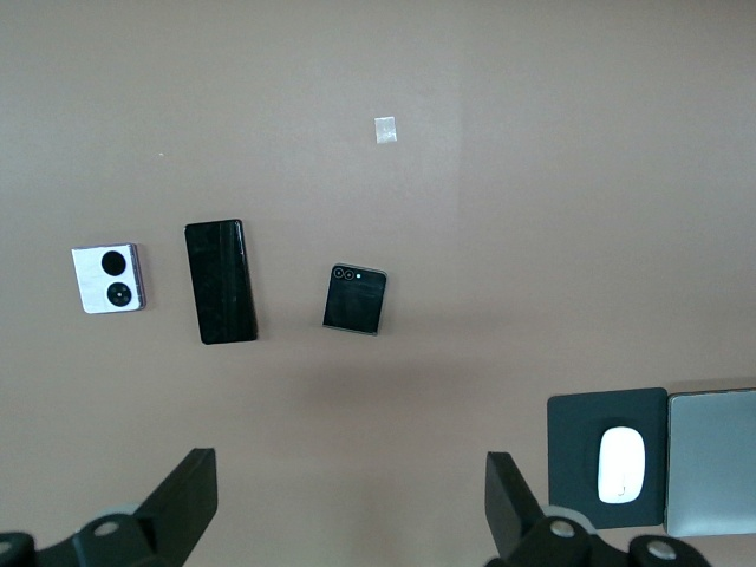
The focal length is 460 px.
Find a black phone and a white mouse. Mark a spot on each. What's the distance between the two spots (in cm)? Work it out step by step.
Black phone: pixel (216, 248), depth ≈ 57.3 cm
White mouse: pixel (623, 449), depth ≈ 61.0 cm
Gap across the image ≈ 59.4 cm
Depth gap = 61.0 − 57.3 = 3.7 cm
Straight-line distance = √(gap across the image² + depth gap²) = √(59.4² + 3.7²) = 59.5 cm
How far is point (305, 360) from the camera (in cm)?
60.7
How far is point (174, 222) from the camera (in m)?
0.58
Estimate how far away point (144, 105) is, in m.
0.56
